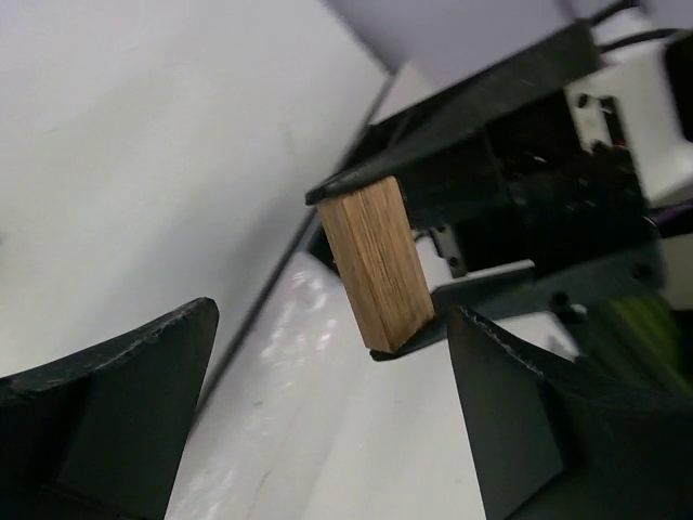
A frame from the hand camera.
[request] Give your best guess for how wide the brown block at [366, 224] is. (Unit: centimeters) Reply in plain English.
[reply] In reality, the brown block at [366, 224] is 3.0 centimetres wide.
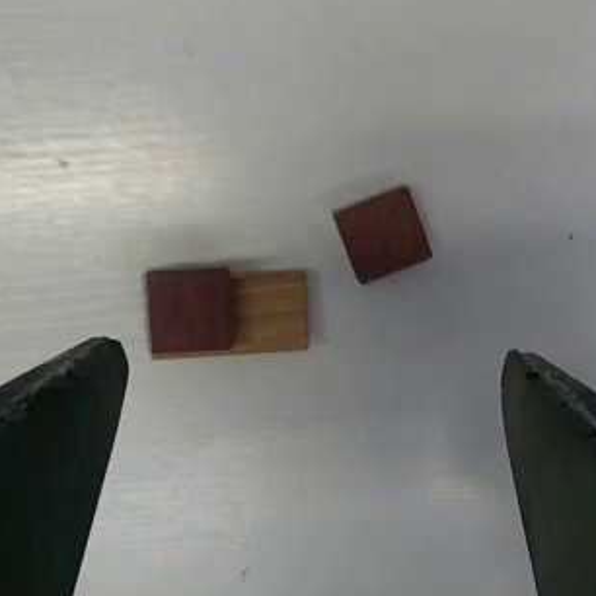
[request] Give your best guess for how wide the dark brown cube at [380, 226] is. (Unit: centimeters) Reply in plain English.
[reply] In reality, the dark brown cube at [380, 226] is 3.1 centimetres wide.
